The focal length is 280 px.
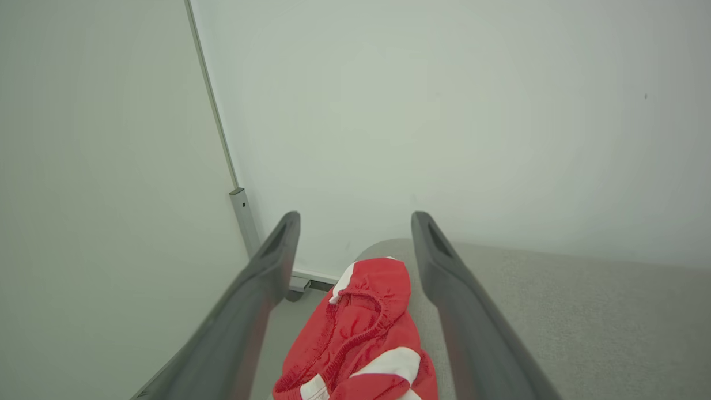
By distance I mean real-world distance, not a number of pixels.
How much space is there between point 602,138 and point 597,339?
37.2 cm

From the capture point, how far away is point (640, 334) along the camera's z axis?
0.281 m

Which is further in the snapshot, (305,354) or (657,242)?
(657,242)

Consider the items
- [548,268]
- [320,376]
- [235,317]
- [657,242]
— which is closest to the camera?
[235,317]

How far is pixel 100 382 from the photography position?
0.489 m

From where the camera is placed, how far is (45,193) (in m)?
0.412

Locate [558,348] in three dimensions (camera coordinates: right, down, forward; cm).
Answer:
(21.7, 15.9, 28.1)

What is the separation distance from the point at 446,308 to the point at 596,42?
58.9cm

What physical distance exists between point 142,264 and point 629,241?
996 millimetres

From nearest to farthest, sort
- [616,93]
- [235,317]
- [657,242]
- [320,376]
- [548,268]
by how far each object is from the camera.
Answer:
[235,317] → [320,376] → [548,268] → [616,93] → [657,242]

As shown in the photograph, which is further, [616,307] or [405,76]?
[405,76]

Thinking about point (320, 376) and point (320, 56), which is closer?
point (320, 376)

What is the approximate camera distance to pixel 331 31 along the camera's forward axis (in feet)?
1.905

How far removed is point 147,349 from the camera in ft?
1.900

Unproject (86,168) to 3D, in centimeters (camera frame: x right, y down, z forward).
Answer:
(-47.3, -5.6, 46.4)

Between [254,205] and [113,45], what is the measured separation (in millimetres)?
495

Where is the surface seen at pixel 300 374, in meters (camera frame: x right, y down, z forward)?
(-0.057, 0.180, 0.274)

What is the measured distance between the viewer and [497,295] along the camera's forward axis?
361 mm

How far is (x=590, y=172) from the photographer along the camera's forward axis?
1.662 ft

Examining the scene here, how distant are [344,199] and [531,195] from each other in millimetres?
423

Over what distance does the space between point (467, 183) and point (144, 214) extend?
68.8cm

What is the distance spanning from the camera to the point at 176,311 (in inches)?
25.36

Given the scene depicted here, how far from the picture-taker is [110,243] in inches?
19.91
